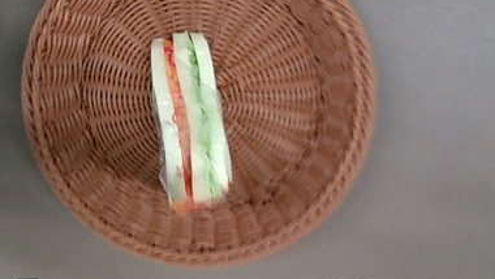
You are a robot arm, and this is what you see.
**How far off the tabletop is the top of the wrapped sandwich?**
11.4 cm.

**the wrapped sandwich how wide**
4.9 cm.

